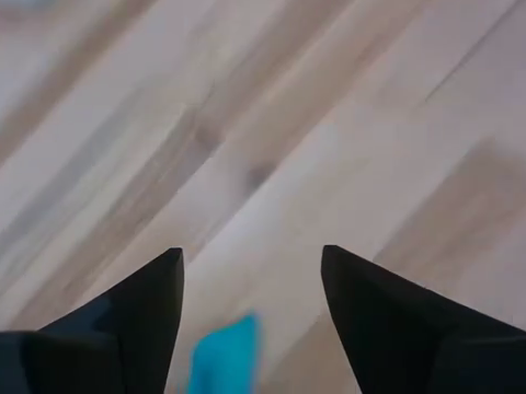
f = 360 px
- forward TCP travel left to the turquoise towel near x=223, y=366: 86 mm
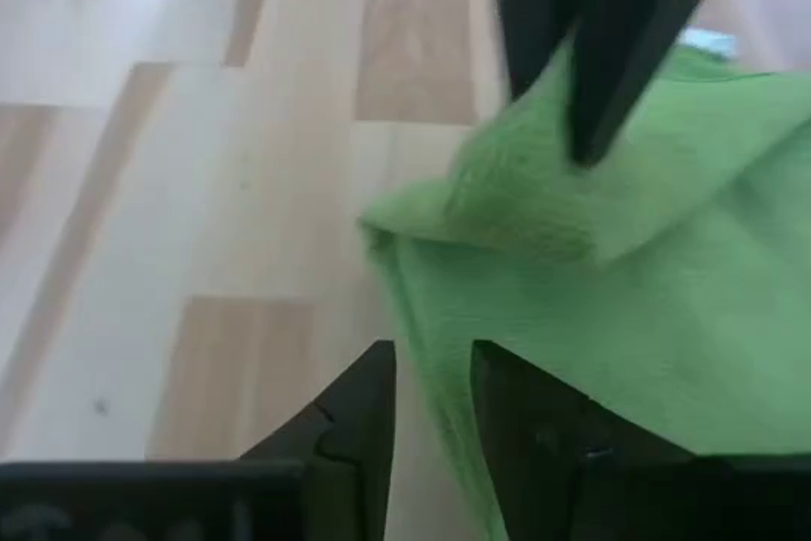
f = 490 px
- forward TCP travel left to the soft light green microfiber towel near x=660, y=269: 41 mm
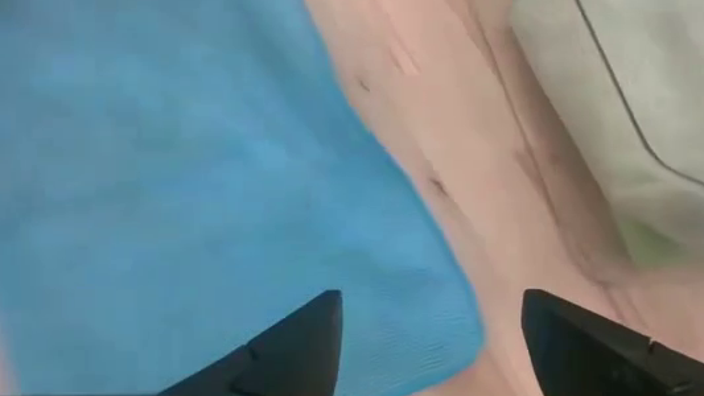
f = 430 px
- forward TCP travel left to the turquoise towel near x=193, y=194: 116 mm
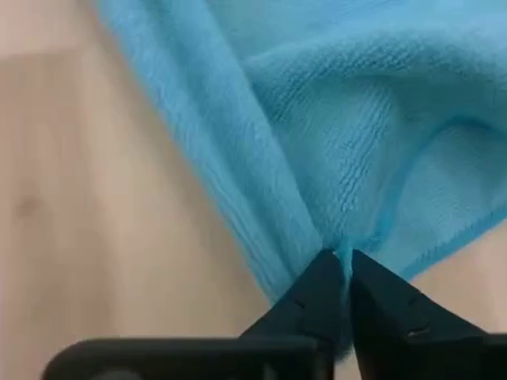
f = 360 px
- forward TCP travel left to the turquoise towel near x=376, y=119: 39 mm
